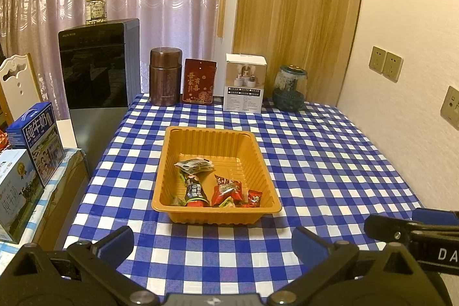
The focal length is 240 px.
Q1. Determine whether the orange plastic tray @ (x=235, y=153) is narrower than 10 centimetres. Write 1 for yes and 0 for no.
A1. 0

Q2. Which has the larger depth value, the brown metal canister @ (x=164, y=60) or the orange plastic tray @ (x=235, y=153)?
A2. the brown metal canister

